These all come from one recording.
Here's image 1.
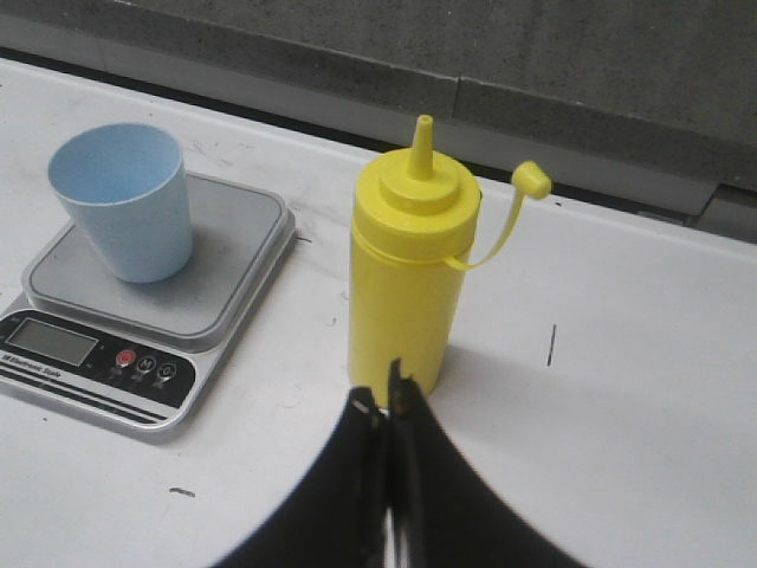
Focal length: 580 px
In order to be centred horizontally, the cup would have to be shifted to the right.
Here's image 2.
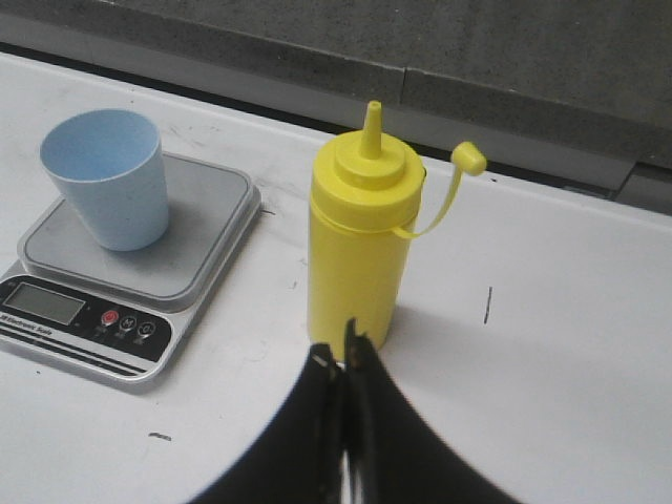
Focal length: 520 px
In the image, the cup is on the left.
